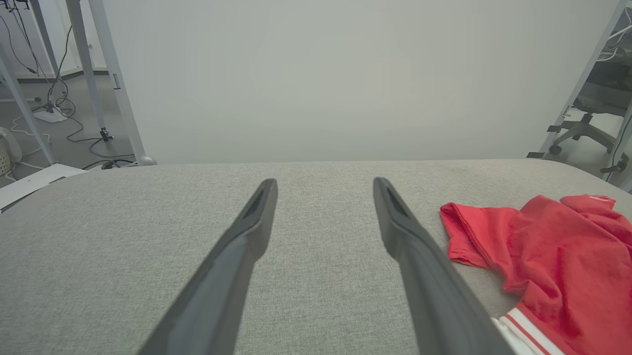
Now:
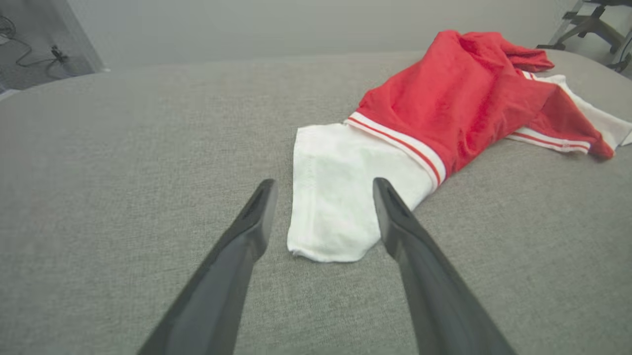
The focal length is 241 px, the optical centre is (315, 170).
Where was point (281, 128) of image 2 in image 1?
[290, 232]
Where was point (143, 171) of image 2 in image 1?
[166, 266]
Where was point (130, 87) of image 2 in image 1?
[168, 183]
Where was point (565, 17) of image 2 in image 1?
[549, 130]
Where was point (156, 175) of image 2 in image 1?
[177, 271]
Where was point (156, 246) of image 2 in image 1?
hidden
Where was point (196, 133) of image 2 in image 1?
[217, 233]
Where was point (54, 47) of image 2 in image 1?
[103, 128]
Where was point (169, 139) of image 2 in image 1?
[193, 236]
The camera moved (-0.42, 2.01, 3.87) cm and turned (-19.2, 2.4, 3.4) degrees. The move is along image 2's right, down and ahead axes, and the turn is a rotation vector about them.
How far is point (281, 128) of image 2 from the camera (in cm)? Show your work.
Match in image 1: (290, 232)
Lens distortion: small
Corrected for the turn = (290, 232) rotated by (19.2, -2.4, -3.4) degrees = (282, 152)
Disparity in y = 152 - 128 = 24 px
Pixels from centre = 152 - 170 = -18 px
Depth = (focal length * move down - pixels from centre * move ahead) / disparity = (241 * 2.01 - (-18) * 3.87) / 24 = (484.41 - (-69.66)) / 24 = 554.07 / 24 = 23.1 cm
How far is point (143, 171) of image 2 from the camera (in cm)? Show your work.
Match in image 1: (166, 266)
Lens distortion: small
Corrected for the turn = (166, 266) rotated by (19.2, -2.4, -3.4) degrees = (167, 190)
Disparity in x = 167 - 143 = 24 px
Pixels from centre = 167 - 315 = -148 px
Depth = (focal length * move right - pixels from centre * move ahead) / disparity = (241 * (-0.42) - (-148) * 3.87) / 24 = (-101.22 - (-572.76)) / 24 = 471.54 / 24 = 19.6 cm
